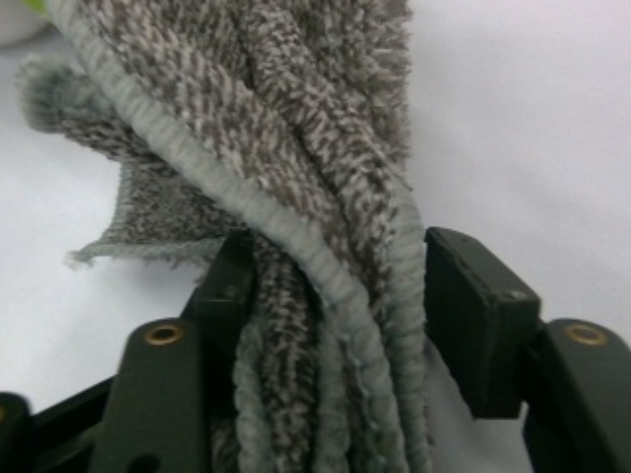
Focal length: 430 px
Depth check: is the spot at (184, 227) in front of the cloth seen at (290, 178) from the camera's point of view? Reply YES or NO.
NO
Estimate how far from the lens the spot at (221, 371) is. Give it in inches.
around 2.8 inches
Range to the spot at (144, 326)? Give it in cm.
around 7.0 centimetres
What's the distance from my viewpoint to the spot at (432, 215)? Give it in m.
around 0.131 metres
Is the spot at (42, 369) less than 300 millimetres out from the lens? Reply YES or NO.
YES
